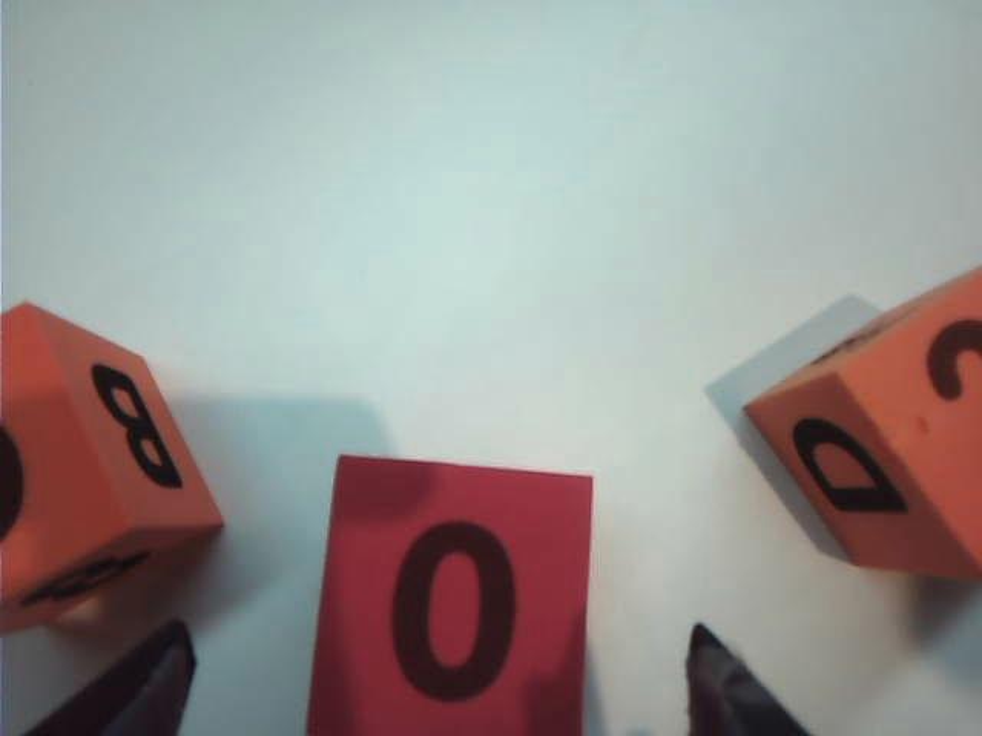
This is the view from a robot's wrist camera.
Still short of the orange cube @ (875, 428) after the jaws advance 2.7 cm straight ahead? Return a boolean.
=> True
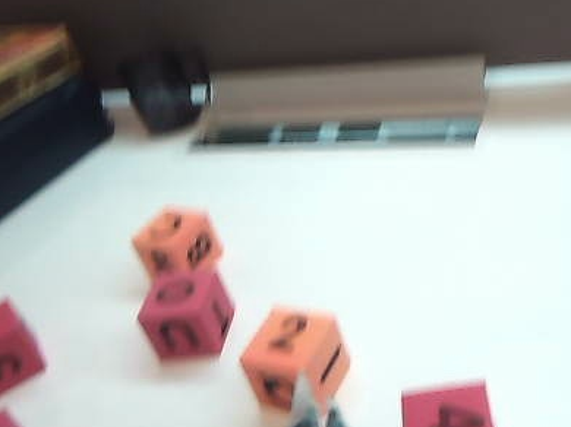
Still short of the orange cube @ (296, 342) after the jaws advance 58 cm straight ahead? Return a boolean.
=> False
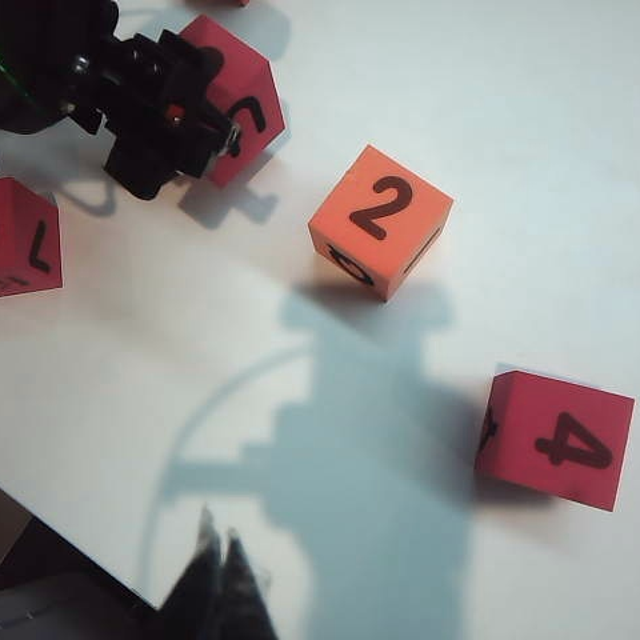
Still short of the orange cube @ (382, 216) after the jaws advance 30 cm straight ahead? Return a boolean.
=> False
